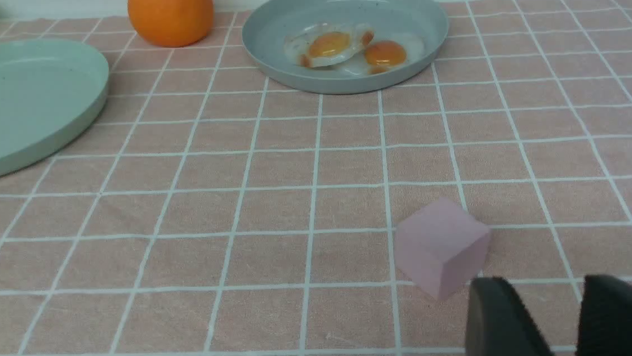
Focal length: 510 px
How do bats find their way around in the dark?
Many bats make high-pitched calls and listen for the echoes that bounce back.
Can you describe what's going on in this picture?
A tabletop or cloth with a pinkish-brown and pale grid pattern holds a few items. There's a grey-blue plate with what look like fried eggs, part of a green dish on the left, an orange round object at the top and a pale pink cube. Dark gripper fingers reach in at the bottom right.
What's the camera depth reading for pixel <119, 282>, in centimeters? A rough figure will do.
approx. 29 centimeters
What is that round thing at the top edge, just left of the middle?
An orange, or something that looks like one.
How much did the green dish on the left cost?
I can't tell its price from the photo.
